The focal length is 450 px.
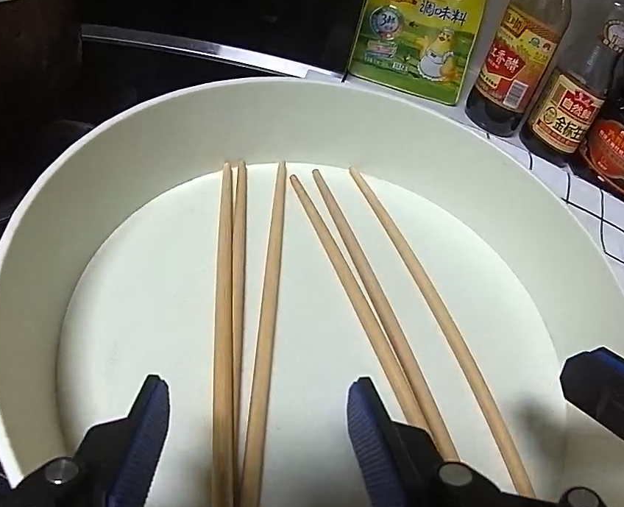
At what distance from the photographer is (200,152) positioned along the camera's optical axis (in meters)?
0.250

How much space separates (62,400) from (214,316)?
0.258ft

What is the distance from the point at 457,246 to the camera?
274 millimetres

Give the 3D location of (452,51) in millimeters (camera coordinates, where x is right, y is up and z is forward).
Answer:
(156, 217, 437)

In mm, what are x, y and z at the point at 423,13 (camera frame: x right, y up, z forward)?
(125, 255, 423)

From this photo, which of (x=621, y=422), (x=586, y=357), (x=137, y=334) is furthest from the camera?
(x=137, y=334)

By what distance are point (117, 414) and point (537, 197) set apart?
250 mm

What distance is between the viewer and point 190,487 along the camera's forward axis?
14.9 centimetres

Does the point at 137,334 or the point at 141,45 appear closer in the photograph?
the point at 137,334

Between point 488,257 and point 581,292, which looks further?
point 488,257

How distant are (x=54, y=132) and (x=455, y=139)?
0.786 ft

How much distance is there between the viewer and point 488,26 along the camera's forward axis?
0.423 meters

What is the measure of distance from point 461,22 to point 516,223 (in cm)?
27.9

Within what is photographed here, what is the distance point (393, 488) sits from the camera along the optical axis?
0.266 feet

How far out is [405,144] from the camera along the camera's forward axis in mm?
279

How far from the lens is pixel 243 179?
0.857 feet

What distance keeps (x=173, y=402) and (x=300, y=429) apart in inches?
2.11

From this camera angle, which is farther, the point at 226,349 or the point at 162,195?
the point at 162,195

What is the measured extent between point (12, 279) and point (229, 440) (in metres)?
0.102

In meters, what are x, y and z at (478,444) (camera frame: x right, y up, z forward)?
(0.080, -0.087, 0.187)

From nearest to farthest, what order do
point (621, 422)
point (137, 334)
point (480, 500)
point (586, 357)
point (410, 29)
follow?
point (480, 500) < point (621, 422) < point (586, 357) < point (137, 334) < point (410, 29)

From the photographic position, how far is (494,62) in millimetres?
407

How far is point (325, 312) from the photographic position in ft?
0.714
